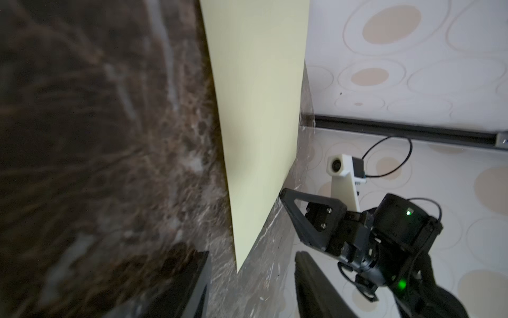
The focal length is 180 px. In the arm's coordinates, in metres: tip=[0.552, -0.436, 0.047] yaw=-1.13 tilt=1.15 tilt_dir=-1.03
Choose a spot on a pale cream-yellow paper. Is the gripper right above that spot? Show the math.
Pale cream-yellow paper: at (256, 31)
Going straight down, the gripper lands at: (212, 243)
Gap right in the picture ≈ 0.053 m
Gap up in the picture ≈ 0.110 m
Picture right, in the arm's axes = (cos(yaw), sin(yaw)) = (cos(-1.13), sin(-1.13)) = (0.427, -0.904)
Picture up, in the arm's axes = (-sin(yaw), cos(yaw)) = (0.904, 0.427)
Move = gap right × picture right + gap up × picture up = 0.053 × (0.427, -0.904) + 0.110 × (0.904, 0.427) = (0.122, -0.001) m
Target = tip + move = (0.552, -0.436) + (0.122, -0.001) = (0.674, -0.437) m
Length of the move = √(0.122² + (-0.001)²) = 0.122 m
Lined up (within 0.02 m)? 0.122 ≥ 0.02, so no
